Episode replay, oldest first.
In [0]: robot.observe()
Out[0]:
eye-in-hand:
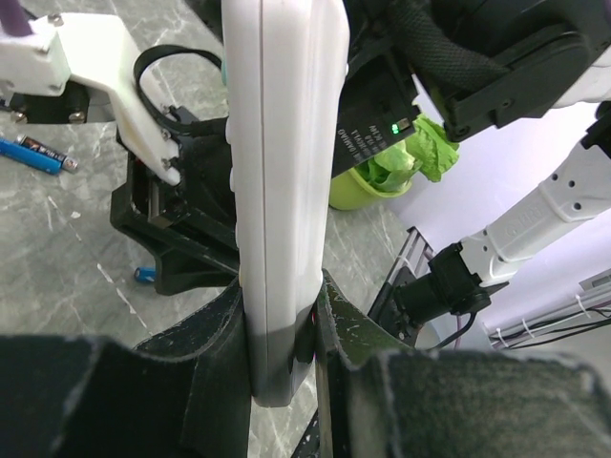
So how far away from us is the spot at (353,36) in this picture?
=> The camera is separated from the spot at (353,36) by 139 mm.
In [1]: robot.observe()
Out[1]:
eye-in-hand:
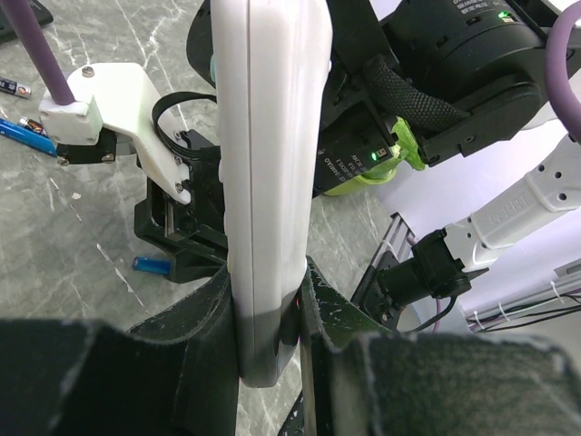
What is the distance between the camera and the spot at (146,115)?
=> From the lens, the spot at (146,115) is about 178 mm away.
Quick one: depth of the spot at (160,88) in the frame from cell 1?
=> The spot at (160,88) in the frame from cell 1 appears at a camera distance of 419 mm.
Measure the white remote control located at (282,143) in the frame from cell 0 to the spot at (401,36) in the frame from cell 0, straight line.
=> Going straight from the white remote control located at (282,143) in the frame from cell 0 to the spot at (401,36) in the frame from cell 0 covers 102 mm.
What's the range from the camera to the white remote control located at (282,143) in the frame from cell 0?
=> The white remote control located at (282,143) in the frame from cell 0 has a depth from the camera of 66 mm.
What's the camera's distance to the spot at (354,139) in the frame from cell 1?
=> The range from the camera to the spot at (354,139) in the frame from cell 1 is 185 mm.
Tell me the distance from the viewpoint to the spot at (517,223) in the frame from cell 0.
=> The distance between the camera and the spot at (517,223) in the frame from cell 0 comes out to 413 mm.
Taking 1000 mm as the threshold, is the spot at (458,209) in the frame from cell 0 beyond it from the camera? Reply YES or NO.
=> NO
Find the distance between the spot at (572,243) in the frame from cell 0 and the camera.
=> The spot at (572,243) in the frame from cell 0 is at a depth of 705 mm.
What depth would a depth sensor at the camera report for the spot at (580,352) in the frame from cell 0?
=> Measured from the camera, the spot at (580,352) in the frame from cell 0 is 673 mm away.
